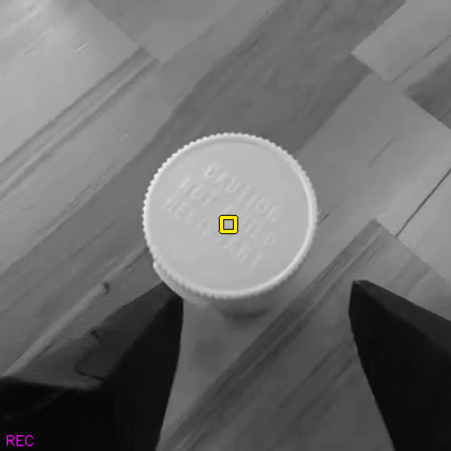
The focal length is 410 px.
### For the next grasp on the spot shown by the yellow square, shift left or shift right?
left

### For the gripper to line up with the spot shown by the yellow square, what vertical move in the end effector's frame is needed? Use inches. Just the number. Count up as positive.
+1.4

